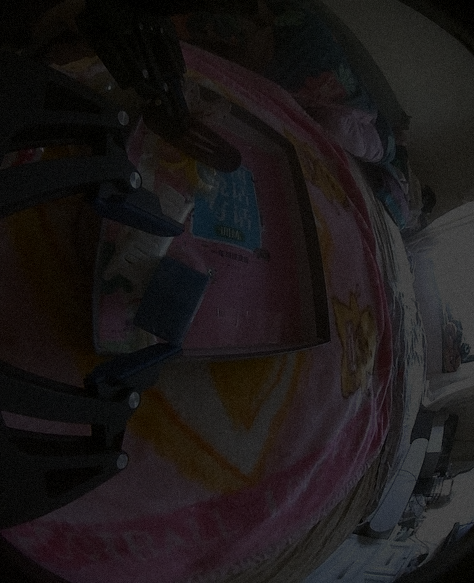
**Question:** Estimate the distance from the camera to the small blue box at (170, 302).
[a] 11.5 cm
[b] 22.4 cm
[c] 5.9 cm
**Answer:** a

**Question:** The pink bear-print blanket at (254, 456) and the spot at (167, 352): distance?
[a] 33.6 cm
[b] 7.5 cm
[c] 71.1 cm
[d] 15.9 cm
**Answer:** d

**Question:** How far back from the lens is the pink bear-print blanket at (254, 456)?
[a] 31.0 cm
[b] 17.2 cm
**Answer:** b

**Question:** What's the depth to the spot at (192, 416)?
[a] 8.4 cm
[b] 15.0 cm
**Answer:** b

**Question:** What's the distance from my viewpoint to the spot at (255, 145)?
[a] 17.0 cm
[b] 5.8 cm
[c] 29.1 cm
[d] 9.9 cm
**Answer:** c

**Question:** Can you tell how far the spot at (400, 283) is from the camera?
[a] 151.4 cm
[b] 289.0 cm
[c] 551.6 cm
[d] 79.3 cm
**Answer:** d

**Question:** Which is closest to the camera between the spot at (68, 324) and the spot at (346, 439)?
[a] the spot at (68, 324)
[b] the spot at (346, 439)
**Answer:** a

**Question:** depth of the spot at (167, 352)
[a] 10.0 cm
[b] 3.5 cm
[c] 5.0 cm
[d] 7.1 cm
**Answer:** a

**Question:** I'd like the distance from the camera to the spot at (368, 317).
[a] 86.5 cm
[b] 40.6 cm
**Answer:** b

